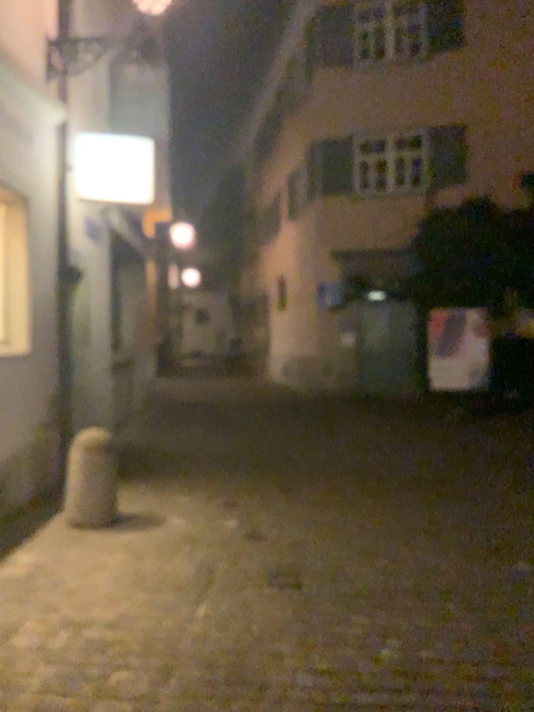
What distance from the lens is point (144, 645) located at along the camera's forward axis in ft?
9.33

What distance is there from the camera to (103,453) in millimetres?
4566

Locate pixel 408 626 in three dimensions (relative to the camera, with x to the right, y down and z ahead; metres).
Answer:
(0.74, 1.43, 3.15)

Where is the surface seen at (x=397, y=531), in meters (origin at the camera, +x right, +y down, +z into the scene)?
(1.00, 1.39, 4.64)

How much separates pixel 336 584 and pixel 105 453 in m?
1.98

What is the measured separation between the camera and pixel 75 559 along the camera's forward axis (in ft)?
12.5

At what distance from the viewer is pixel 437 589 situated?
362cm

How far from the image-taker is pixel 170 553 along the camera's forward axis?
13.1ft

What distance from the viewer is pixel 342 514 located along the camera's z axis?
16.4ft

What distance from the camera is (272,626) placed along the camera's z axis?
3076 millimetres

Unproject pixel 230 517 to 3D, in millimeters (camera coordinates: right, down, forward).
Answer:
(-276, 1332, 4809)

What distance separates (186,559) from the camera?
3.91m

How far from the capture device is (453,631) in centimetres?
312

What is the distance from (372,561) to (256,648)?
1.37m
